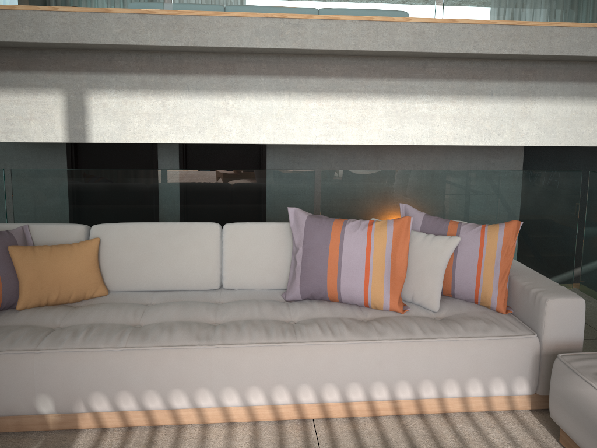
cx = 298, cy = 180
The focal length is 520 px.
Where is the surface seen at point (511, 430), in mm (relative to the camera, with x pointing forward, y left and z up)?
(2317, -956, -1121)

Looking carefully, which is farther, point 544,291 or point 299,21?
point 299,21

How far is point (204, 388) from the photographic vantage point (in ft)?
7.37

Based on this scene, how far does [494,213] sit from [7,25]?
358 cm

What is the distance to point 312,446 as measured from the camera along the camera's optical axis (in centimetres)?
218

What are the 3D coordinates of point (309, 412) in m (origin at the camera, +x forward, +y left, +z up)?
(2.35, -0.05, -1.06)

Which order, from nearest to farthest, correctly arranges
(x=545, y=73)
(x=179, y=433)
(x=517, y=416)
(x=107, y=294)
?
(x=179, y=433)
(x=517, y=416)
(x=107, y=294)
(x=545, y=73)

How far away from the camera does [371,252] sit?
266cm

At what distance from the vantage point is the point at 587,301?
13.0 feet

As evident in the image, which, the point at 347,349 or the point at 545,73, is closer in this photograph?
the point at 347,349

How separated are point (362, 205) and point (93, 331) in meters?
2.24

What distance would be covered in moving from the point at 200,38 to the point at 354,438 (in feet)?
7.25

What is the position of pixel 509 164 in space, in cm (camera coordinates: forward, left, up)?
(527, -216, 16)

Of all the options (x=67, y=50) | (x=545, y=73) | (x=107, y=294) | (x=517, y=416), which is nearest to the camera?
(x=517, y=416)

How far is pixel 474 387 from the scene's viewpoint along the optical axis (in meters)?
2.37

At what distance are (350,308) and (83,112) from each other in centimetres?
202

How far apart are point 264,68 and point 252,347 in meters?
1.77

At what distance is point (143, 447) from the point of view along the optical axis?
216 cm

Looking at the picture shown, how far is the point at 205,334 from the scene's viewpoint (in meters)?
2.33

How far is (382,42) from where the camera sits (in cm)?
304

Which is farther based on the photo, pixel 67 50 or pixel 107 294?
pixel 67 50

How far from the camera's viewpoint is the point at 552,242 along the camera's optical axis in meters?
4.17

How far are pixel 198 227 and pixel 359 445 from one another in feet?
4.67
